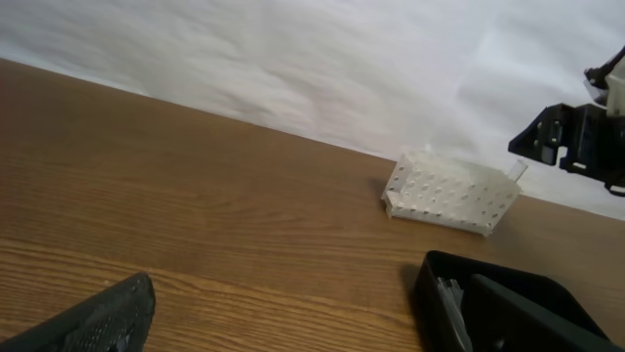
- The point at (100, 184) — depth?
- 0.366m
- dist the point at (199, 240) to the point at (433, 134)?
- 0.500m
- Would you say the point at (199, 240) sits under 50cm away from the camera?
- Yes
